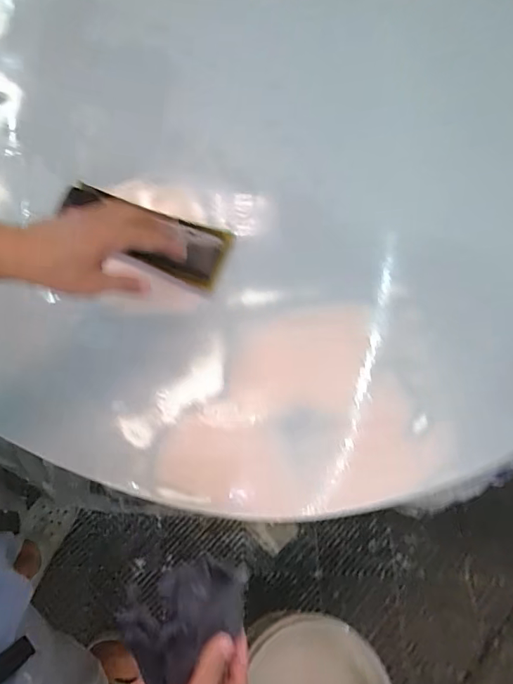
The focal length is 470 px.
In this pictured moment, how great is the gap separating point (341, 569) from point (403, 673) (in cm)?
24.9

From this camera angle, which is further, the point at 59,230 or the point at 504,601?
the point at 504,601

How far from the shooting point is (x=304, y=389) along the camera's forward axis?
622mm

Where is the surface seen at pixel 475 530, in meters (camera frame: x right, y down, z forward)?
(0.589, 0.509, 1.401)

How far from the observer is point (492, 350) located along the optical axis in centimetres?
71.9

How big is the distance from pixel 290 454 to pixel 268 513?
3.41 inches

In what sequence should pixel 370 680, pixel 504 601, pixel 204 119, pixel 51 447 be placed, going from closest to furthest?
1. pixel 51 447
2. pixel 204 119
3. pixel 370 680
4. pixel 504 601

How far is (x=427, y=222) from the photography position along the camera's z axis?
2.275ft

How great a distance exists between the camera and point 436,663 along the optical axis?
1.24m

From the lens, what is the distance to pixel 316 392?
0.62 meters

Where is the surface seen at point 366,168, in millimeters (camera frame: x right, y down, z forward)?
(156, -252, 680)

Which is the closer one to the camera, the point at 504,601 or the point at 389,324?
the point at 389,324

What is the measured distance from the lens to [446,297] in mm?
708

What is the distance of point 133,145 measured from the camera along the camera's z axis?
2.114ft

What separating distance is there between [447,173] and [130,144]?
1.512 ft

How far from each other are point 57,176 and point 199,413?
1.284 ft

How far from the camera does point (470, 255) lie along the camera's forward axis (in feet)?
2.34

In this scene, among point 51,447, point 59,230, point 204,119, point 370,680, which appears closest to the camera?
point 59,230

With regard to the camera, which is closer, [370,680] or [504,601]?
[370,680]

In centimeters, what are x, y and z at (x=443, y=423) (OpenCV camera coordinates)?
(24.9, 10.8, 67.8)

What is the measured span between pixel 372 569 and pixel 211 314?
1019 mm

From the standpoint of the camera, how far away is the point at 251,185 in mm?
681

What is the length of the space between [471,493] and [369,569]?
523 mm
